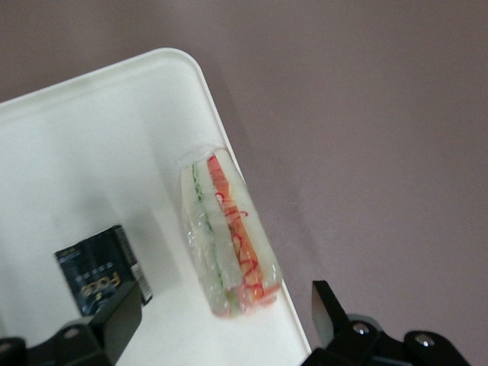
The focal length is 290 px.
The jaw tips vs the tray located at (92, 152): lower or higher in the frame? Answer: The jaw tips are lower in the frame.
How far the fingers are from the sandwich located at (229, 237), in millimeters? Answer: The sandwich located at (229, 237) is 91mm away.
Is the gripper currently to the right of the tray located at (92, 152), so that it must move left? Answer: yes
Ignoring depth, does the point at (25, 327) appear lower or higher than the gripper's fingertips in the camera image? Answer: The point at (25, 327) is lower in the camera image.
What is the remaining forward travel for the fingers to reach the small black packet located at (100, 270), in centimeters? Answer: Looks like 8.8cm.
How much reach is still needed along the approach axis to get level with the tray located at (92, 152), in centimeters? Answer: 13.6cm forward.
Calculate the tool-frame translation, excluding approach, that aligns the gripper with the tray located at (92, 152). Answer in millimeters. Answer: The gripper should go 140mm left and 66mm up.
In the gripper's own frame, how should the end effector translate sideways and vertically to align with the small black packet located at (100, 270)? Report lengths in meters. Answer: Move 0.115m left and 0.032m down.
